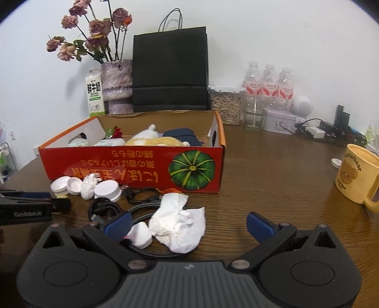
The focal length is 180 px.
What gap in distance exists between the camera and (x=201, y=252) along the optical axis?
0.534 ft

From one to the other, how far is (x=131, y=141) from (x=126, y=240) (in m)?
0.161

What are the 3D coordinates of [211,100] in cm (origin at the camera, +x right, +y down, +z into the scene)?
(6.6, -22.5, 53.1)

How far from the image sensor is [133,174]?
9.35 inches

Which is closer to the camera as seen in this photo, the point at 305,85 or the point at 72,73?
the point at 305,85

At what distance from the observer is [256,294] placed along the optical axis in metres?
0.040

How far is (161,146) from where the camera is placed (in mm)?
211

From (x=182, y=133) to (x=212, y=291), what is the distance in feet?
1.106

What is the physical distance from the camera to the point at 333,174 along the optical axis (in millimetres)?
288

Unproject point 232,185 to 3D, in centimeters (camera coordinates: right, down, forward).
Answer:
(6.5, 2.2, 26.4)

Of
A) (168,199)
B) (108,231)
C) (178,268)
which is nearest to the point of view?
(178,268)

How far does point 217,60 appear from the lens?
0.547 metres

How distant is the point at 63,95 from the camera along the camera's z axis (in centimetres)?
69.6

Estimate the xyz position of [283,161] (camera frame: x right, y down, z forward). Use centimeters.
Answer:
(19.4, -1.9, 33.2)

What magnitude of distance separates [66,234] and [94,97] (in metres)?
0.692

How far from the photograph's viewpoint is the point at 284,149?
392 millimetres

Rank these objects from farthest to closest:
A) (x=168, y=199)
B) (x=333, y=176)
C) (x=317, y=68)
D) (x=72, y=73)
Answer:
(x=72, y=73) > (x=317, y=68) > (x=333, y=176) > (x=168, y=199)

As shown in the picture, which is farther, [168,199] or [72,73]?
[72,73]

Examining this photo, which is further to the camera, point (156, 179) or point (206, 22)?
point (206, 22)

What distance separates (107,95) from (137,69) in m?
0.149

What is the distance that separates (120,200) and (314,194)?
30.2 cm

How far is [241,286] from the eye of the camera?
0.144ft

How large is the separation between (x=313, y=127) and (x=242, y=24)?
18.03 inches
